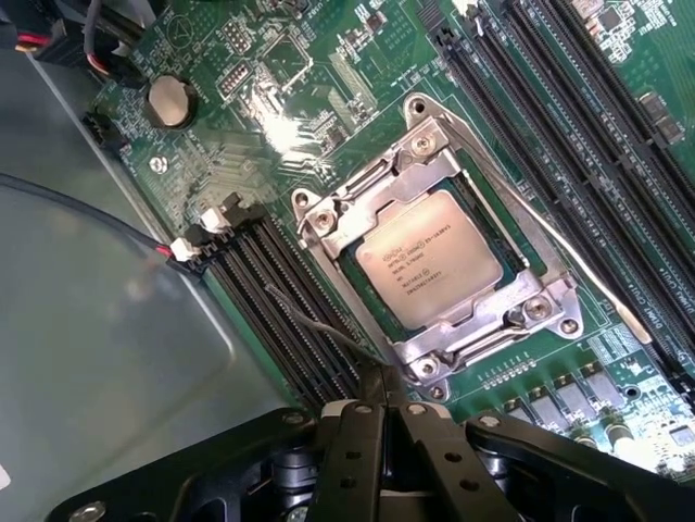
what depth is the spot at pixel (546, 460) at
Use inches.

3.5 inches

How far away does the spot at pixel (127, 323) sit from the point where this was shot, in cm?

15.5 centimetres

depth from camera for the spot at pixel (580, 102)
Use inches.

5.3 inches

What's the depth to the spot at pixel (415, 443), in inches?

3.7 inches

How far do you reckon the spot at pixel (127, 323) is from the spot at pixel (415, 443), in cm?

11.5 centimetres

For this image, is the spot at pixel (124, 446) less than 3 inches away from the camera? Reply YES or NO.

NO

